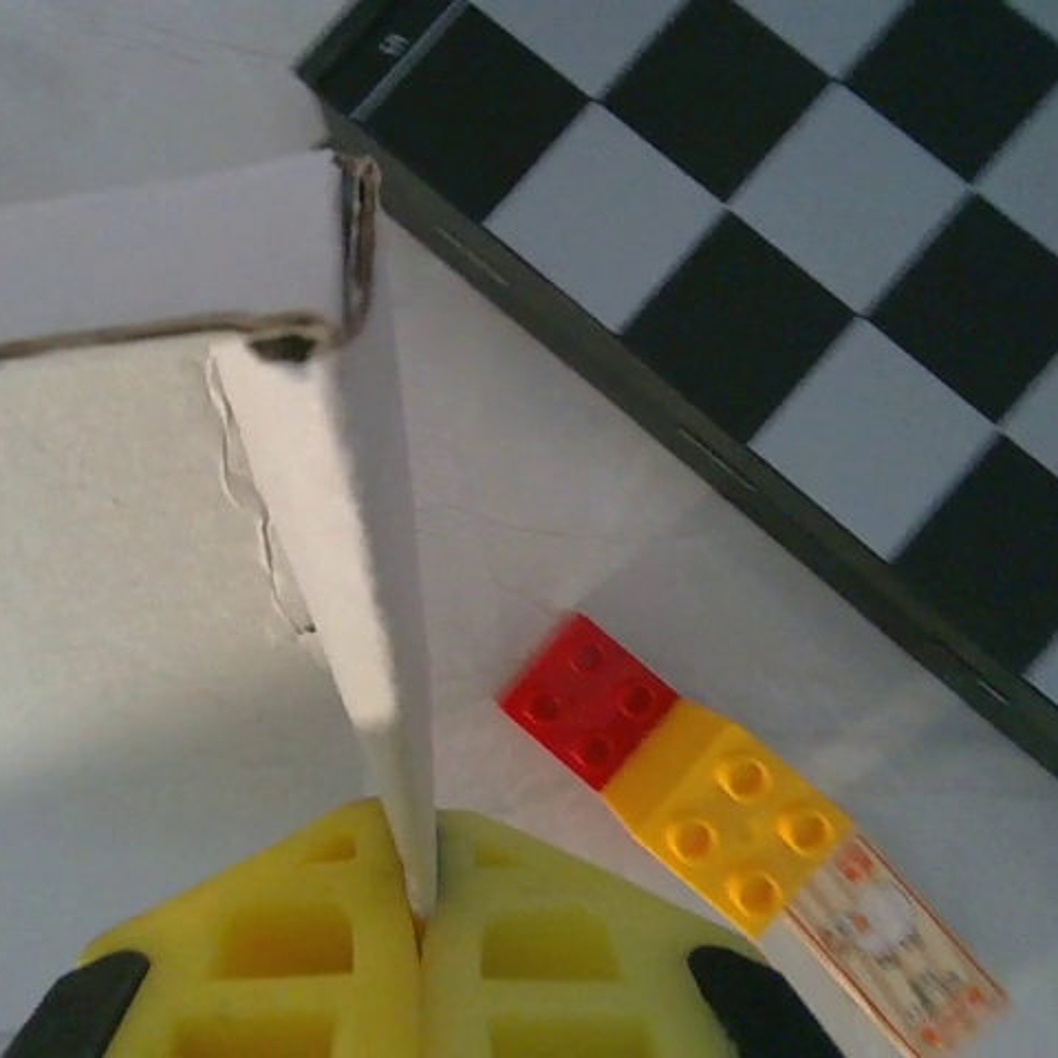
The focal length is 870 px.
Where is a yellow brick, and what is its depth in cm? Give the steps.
Pixel: (704, 792)
Edges: (645, 743), (803, 881)
Size in pixels = sqrt((803 - 645)^2 + (881 - 743)^2) = 210 px
True size ≈ 4.4 cm
Distance from the camera = focal length * true size / size in pixels = 870 * 4.4 / 210 = 18.2 cm
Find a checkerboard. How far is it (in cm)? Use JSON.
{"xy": [836, 214], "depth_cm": 19.8}
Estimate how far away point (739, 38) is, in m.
0.201
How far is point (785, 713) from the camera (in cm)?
23.1
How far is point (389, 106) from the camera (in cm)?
20.4
